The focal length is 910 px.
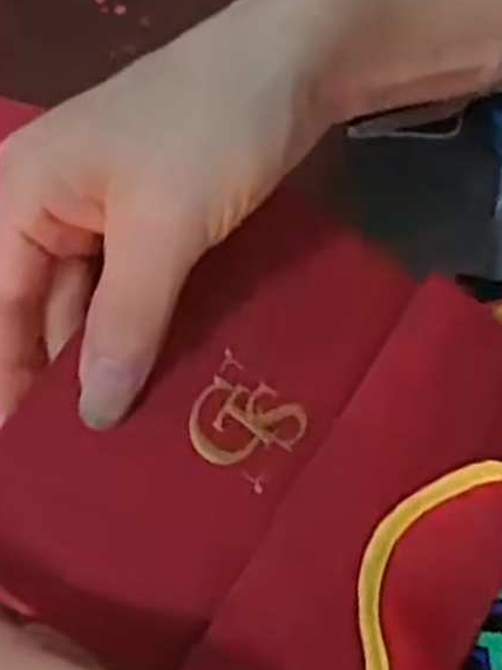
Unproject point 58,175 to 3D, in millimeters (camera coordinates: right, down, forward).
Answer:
(-46, -38, 213)

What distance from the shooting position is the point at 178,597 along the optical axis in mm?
241

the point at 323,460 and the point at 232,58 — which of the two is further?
the point at 323,460

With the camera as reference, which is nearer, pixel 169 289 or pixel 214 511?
pixel 169 289

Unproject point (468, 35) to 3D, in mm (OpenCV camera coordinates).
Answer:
(61, -84, 252)

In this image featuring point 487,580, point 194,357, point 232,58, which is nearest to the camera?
point 232,58

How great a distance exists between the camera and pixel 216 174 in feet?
0.70

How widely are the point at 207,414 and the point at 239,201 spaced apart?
61 mm

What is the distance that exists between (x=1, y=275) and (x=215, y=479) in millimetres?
78

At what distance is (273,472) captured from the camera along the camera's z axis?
0.25 metres

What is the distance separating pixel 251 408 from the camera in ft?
0.82

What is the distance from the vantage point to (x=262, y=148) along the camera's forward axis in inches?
8.37

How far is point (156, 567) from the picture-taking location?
240 mm

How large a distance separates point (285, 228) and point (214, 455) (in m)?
0.08

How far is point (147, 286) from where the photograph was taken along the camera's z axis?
8.72 inches

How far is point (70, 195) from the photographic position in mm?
214

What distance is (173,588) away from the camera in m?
0.24

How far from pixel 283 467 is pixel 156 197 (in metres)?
0.08

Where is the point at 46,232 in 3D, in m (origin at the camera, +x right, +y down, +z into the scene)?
(-0.050, -0.025, 0.217)

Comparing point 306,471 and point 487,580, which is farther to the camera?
point 487,580

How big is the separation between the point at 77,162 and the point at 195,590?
114mm

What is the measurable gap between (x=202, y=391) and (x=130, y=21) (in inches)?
9.34

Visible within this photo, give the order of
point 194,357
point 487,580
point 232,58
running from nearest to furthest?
point 232,58
point 194,357
point 487,580
